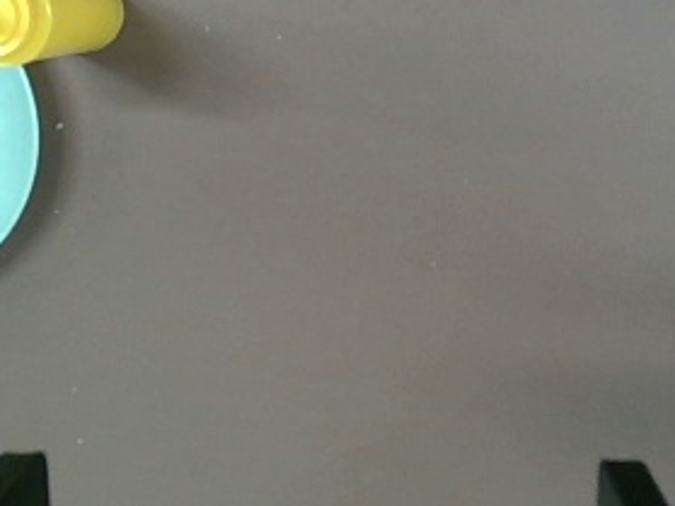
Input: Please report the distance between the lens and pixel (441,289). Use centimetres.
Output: About 57.9 cm.
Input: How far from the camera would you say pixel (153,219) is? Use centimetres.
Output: It's about 57.8 cm away.
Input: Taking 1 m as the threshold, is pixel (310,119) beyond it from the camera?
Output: no
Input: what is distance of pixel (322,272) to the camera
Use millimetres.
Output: About 580 mm from the camera.
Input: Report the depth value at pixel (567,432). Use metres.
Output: That's 0.598 m.
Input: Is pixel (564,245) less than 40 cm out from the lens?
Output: no
